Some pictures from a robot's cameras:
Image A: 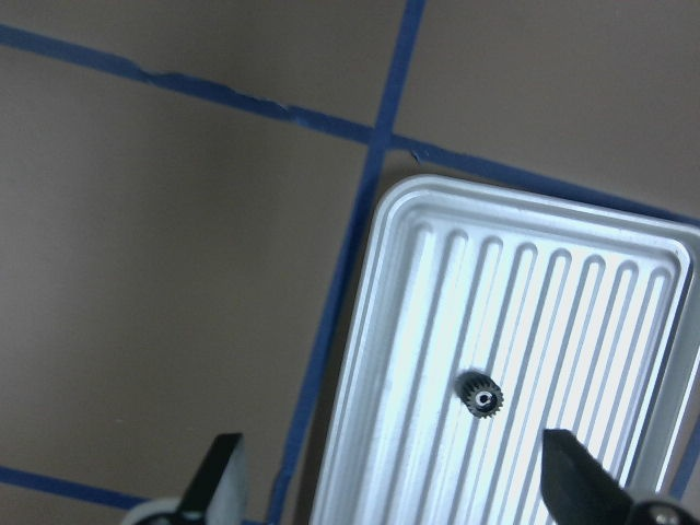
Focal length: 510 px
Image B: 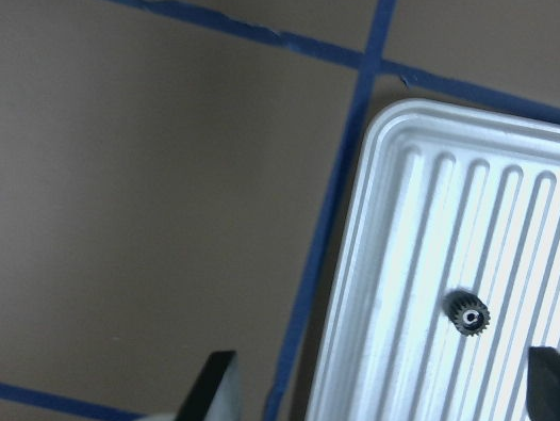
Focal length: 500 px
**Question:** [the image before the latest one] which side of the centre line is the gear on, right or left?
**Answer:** right

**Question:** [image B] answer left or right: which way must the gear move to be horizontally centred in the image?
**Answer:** left

